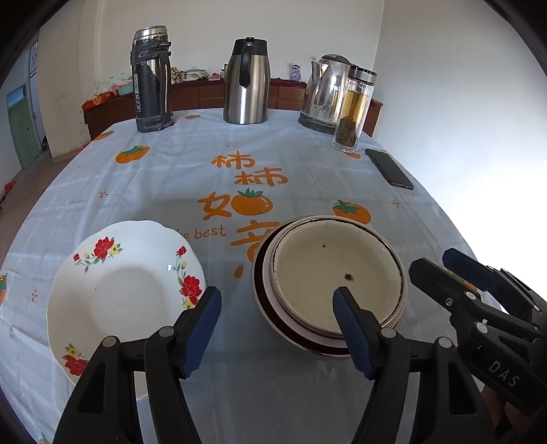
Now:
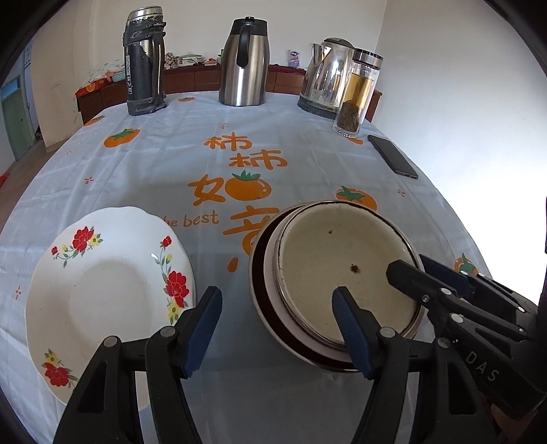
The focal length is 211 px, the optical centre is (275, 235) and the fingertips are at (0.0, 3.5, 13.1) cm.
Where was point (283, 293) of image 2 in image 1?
[279, 296]
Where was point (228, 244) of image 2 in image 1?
[234, 253]
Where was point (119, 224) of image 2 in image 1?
[138, 235]
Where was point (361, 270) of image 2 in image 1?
[353, 278]
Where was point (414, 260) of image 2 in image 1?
[400, 269]
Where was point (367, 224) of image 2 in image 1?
[353, 238]
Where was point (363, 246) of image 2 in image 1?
[354, 257]
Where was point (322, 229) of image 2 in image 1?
[314, 242]
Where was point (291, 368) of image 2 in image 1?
[289, 360]
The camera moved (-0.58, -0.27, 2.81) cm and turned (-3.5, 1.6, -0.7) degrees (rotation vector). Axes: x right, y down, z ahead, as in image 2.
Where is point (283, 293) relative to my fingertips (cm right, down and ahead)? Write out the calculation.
Match in image 1: (279, 296)
Lens distortion: small
Corrected for the turn = (279, 296) rotated by (3.5, -1.6, 0.7) degrees = (272, 282)
Disparity in x = 272 - 283 = -11 px
Pixels from centre = 272 - 275 = -3 px
Depth = (focal length · move right - pixels from centre · move ahead) / disparity = (211 · (-0.58) - (-3) · 2.81) / (-11) = (-122.38 - (-8.43)) / (-11) = -113.95 / (-11) = 10.4 cm
Right of the camera = (x - centre x) · depth / focal length = (283 - 275) · 10.4 / 211 = 0.4 cm
Down from the camera = (y - centre y) · depth / focal length = (293 - 235) · 10.4 / 211 = 2.9 cm
Offset = (right, down, depth) - fingertips = (0.4, 2.9, 10.4) - (0.0, 3.5, 13.1) = (0.4, -0.6, -2.7) cm
If I closed now, would that point be between the fingertips? maybe
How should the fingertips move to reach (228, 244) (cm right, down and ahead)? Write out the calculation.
Match in image 1: (234, 253)
Lens distortion: small
Corrected for the turn = (234, 253) rotated by (3.5, -1.6, 0.7) degrees = (228, 240)
Disparity in y = 240 - 244 = -4 px, too small to triangulate
Depth by eye ≈ 20.1 cm
Right of the camera = (x - centre x) · depth / focal length = (228 - 275) · 20.1 / 211 = -4.5 cm
Down from the camera = (y - centre y) · depth / focal length = (244 - 235) · 20.1 / 211 = 0.9 cm
Offset = (right, down, depth) - fingertips = (-4.5, 0.9, 20.1) - (0.0, 3.5, 13.1) = (-4.5, -2.6, 7.0) cm
If I closed now, would that point be between the fingertips? no
